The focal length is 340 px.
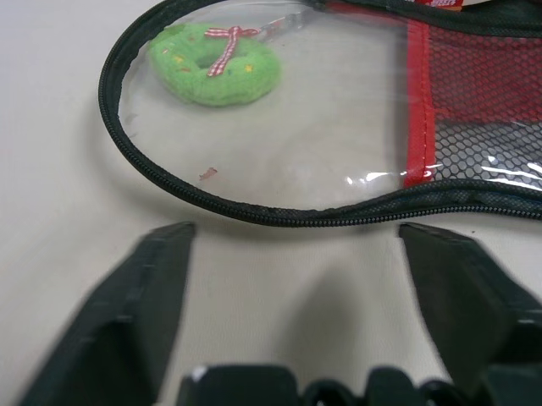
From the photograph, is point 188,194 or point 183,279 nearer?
point 183,279

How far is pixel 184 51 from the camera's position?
0.176 m

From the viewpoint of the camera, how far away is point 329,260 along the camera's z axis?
0.389 ft

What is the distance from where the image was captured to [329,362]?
10.3 centimetres

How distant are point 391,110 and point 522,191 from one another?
0.205ft

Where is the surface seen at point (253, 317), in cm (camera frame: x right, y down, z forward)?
(-0.6, 3.7, 11.0)

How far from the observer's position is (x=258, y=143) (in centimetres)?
15.0

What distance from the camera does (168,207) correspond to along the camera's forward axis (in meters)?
0.132

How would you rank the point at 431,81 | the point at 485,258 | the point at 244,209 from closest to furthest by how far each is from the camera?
the point at 485,258 < the point at 244,209 < the point at 431,81

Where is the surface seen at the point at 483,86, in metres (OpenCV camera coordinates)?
(0.100, -0.055, 0.155)

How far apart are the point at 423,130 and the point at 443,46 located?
0.206 feet

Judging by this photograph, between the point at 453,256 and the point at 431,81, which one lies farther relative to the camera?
the point at 431,81

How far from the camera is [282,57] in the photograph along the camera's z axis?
178mm

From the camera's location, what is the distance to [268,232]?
12.5cm

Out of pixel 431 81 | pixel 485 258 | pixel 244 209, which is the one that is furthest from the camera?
pixel 431 81

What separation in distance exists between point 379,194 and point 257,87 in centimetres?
8.1

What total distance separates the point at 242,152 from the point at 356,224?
5.9 cm

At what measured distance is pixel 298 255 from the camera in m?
0.120

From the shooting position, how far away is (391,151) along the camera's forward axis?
0.142 meters

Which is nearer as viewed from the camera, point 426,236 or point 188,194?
point 426,236

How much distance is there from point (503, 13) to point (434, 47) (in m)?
0.042

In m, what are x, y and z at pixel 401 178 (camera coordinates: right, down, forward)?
(0.052, -0.010, 0.133)
